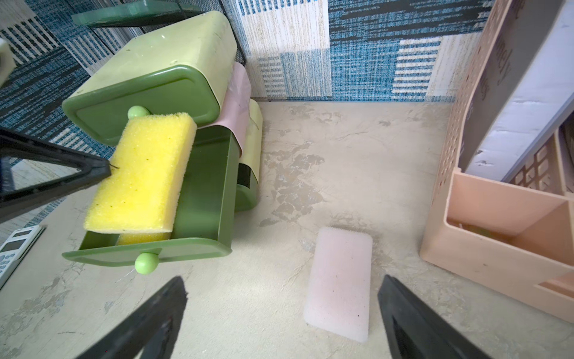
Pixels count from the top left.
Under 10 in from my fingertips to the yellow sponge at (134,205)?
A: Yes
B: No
A
